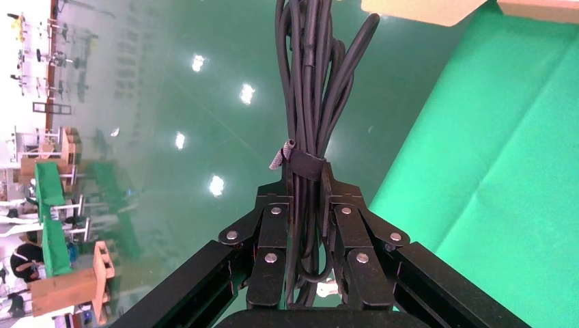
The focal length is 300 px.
lens-to-point at (507, 260) distance = 36.3 centimeters
straight-line distance the point at (443, 74) to the point at (296, 173) = 34.4 centimeters
more remote of the point at (256, 63) and the point at (443, 74) = the point at (256, 63)
nearest pick (the point at (489, 135), the point at (296, 173)) = the point at (296, 173)
the point at (465, 251) camera range = 39.3 centimeters
